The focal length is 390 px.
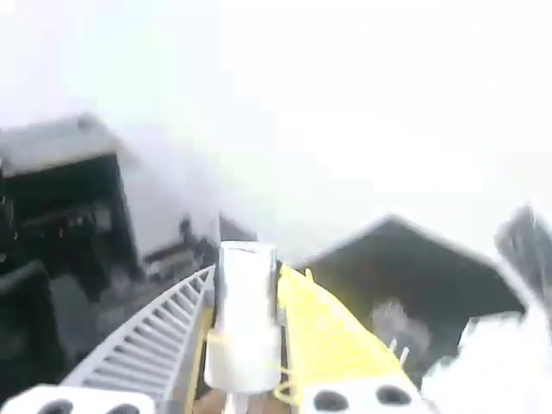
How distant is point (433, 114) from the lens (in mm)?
658

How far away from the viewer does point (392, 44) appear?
669mm

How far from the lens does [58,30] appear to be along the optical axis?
130.8 cm

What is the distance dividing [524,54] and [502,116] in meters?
0.09

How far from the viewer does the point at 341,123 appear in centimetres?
79.5

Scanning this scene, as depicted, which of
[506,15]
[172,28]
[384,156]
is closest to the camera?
[506,15]

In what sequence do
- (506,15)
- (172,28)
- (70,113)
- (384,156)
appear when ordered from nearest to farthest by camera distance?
(506,15), (384,156), (172,28), (70,113)

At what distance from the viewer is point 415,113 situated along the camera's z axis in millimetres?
680

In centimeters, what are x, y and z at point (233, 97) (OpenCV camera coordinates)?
(-8.1, -26.4, 98.7)

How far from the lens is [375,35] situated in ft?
2.25

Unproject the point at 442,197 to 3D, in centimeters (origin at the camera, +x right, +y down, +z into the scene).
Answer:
(31.1, -0.9, 69.4)

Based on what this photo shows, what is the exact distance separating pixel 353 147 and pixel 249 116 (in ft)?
0.97

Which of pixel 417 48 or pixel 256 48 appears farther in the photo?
pixel 256 48

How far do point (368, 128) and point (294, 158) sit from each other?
209 mm

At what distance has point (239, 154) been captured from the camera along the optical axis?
3.441 feet

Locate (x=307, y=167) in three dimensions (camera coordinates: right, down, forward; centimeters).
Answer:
(9.6, -7.9, 89.9)

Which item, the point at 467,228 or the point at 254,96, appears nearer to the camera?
the point at 467,228

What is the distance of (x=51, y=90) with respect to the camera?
4.490ft

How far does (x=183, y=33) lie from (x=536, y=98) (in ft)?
2.67

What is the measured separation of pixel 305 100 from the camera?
83.8 cm

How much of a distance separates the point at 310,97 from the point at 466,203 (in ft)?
1.21

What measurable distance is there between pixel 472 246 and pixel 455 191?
0.10 m

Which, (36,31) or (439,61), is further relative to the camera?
(36,31)
